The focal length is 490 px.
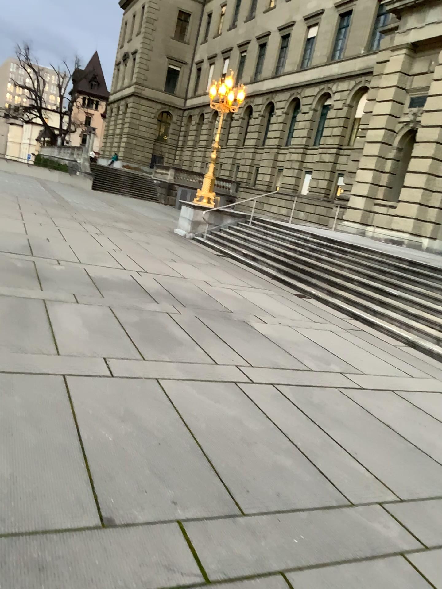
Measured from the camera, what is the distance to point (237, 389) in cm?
429

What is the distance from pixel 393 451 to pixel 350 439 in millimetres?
346

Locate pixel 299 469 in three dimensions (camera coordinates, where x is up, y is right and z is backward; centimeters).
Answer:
(-117, 51, -315)

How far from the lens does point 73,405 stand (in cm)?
330

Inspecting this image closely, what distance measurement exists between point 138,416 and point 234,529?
45.7 inches

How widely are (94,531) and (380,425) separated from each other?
2.78 m

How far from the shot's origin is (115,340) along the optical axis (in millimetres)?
4730

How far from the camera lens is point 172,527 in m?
2.35

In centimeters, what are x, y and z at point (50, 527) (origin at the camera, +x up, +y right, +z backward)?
(-106, -75, -217)

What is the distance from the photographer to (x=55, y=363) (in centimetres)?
389

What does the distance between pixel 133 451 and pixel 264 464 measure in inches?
32.9

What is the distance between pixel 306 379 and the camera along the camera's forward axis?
493 cm

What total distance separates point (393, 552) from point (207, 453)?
1169 mm

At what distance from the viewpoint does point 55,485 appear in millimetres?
2453

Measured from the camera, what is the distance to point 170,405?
3.66 metres

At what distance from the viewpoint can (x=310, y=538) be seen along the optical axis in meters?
2.50

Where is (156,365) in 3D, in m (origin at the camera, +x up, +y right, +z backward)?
(-0.70, -0.57, -4.38)
